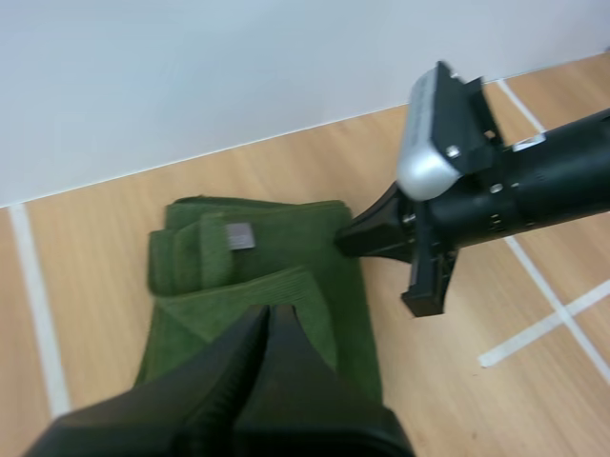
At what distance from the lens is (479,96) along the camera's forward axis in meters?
0.241

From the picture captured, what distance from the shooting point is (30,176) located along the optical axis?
12.30 inches

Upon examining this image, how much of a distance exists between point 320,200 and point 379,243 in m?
0.122

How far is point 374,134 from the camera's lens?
44.4 centimetres

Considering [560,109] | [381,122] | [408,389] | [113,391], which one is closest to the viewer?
[113,391]

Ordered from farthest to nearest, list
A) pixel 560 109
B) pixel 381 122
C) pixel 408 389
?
1. pixel 560 109
2. pixel 381 122
3. pixel 408 389

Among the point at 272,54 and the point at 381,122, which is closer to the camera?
the point at 272,54

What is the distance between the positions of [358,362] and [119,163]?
11.13 inches

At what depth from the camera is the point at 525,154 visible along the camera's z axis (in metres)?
0.210

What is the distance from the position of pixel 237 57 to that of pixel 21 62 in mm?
145

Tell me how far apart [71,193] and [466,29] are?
0.439m

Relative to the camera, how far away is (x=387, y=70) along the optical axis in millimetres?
405

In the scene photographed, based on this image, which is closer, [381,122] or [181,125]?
[181,125]

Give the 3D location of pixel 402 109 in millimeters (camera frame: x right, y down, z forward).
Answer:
(117, -151, 473)

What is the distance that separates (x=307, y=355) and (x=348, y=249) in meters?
0.230

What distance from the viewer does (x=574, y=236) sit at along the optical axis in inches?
16.80

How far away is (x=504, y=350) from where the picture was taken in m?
0.349

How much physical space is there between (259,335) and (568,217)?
197 mm

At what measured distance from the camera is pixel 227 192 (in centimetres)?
37.4

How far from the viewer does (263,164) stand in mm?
398

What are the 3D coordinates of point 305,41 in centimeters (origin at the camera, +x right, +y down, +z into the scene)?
(-0.5, -15.9, 31.7)

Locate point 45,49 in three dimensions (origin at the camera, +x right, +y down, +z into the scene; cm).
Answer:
(-16.6, -11.1, 22.9)

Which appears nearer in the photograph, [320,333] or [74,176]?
[320,333]
